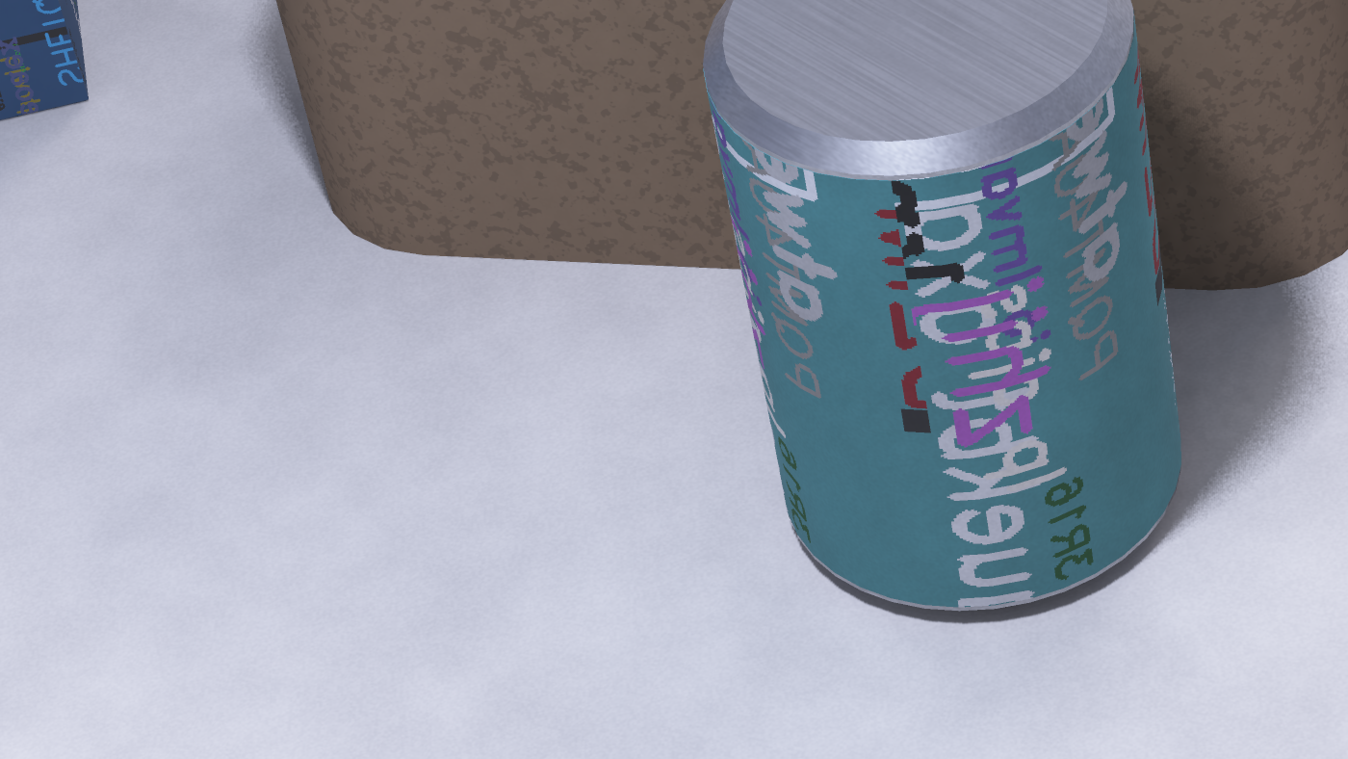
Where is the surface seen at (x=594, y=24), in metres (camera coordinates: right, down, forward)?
(-0.015, -0.068, 0.866)

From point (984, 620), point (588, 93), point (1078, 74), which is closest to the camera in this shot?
point (1078, 74)

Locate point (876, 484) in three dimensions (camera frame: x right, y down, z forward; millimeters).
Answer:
(36, 18, 799)

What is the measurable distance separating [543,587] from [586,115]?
99 millimetres

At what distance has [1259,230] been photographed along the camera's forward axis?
2.833ft

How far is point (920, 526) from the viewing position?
2.631ft

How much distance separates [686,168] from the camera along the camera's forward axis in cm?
88.5

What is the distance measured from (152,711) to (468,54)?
0.144 m

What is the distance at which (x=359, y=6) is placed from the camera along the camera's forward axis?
2.878 feet

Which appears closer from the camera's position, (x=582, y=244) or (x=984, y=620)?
(x=984, y=620)

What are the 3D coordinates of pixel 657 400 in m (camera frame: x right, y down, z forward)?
(-0.003, 0.004, 0.875)

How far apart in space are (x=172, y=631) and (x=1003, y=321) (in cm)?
17.9

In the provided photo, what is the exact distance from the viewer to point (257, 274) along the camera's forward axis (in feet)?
3.027

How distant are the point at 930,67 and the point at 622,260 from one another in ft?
0.519

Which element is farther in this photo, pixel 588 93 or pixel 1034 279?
pixel 588 93

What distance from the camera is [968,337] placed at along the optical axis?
771 millimetres

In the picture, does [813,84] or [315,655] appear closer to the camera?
[813,84]

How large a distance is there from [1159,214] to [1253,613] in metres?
0.093

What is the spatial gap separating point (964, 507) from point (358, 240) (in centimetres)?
18.1

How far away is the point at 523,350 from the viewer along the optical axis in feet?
2.928

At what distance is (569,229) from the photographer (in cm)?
90.4

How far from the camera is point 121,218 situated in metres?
0.944

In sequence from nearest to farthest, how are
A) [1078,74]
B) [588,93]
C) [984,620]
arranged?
[1078,74], [984,620], [588,93]
